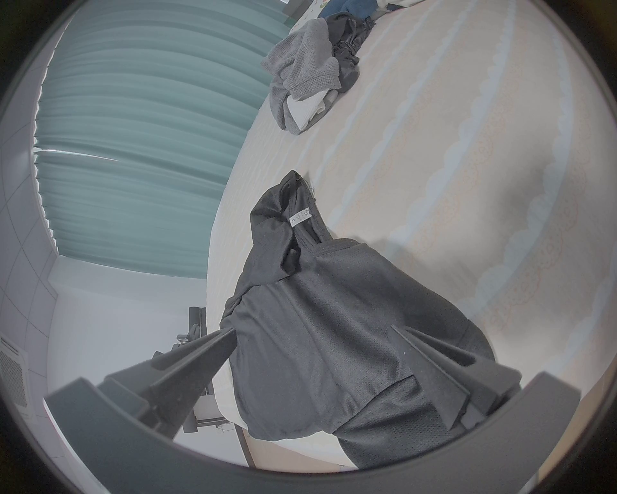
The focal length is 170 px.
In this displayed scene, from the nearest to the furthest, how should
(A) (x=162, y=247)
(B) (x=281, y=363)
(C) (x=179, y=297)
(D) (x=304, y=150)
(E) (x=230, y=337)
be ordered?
(E) (x=230, y=337)
(B) (x=281, y=363)
(D) (x=304, y=150)
(A) (x=162, y=247)
(C) (x=179, y=297)

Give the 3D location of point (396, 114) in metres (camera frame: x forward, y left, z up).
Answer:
(0.139, -0.097, 0.145)

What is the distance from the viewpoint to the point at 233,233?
0.595 meters

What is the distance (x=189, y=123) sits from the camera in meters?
0.966

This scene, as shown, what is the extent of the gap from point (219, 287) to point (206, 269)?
6.379 feet

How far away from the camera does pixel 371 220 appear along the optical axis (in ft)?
0.513

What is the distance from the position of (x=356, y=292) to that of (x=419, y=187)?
10.6 centimetres

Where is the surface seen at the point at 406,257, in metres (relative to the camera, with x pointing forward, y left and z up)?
(0.124, -0.080, -0.008)

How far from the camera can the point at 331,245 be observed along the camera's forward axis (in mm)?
171

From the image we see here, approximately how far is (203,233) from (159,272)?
3.315 ft

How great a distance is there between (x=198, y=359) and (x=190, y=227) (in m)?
2.096

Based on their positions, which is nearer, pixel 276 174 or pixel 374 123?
pixel 374 123

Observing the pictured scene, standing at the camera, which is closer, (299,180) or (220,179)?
(299,180)

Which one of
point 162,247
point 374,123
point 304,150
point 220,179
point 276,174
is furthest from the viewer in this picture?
point 162,247

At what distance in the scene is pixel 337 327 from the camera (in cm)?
14.1

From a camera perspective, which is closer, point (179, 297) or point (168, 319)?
point (168, 319)

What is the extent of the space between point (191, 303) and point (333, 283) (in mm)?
2675

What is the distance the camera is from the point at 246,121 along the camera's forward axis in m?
1.141

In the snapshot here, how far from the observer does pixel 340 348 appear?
0.407ft

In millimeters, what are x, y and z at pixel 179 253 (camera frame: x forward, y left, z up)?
(1853, 1695, -82)

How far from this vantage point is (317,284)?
177 millimetres

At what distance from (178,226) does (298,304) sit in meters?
2.054

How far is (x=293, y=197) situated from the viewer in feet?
0.826
